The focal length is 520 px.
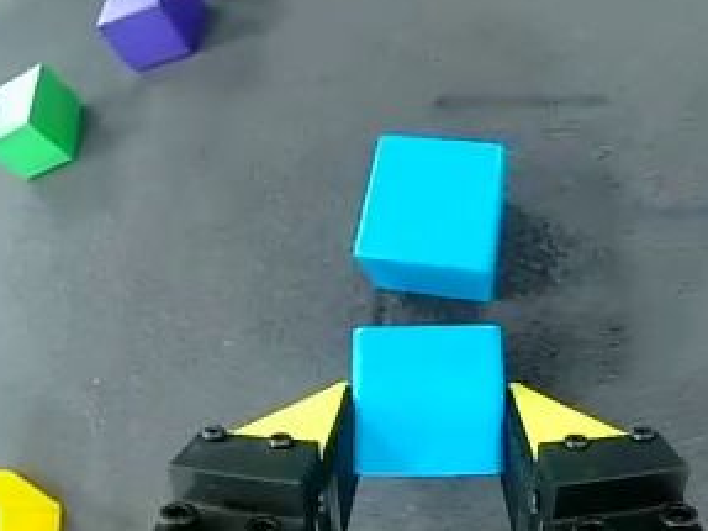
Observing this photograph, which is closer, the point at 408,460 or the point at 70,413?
the point at 408,460

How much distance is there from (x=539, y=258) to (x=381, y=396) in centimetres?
6.0

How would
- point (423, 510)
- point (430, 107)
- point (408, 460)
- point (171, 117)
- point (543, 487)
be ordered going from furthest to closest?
point (171, 117) → point (430, 107) → point (423, 510) → point (408, 460) → point (543, 487)

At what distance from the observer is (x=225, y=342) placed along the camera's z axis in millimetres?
145

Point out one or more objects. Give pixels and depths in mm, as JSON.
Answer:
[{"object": "blue cube", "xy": [428, 391], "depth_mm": 97}]

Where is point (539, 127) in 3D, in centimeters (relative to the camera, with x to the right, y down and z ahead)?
(5.3, -4.0, 14.0)

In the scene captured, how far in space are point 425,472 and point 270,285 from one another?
7.3cm

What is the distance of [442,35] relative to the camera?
0.159 metres

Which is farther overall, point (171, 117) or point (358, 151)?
point (171, 117)

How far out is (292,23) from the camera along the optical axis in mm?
177

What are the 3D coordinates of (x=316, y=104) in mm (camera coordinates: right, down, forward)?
(-13, -51, 162)

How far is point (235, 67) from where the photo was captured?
0.177m

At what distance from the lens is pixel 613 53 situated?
14.1cm

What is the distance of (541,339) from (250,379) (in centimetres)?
7.8

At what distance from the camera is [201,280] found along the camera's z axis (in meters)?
0.153

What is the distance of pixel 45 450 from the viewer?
0.151m

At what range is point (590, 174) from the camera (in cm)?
13.2

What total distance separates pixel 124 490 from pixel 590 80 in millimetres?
192
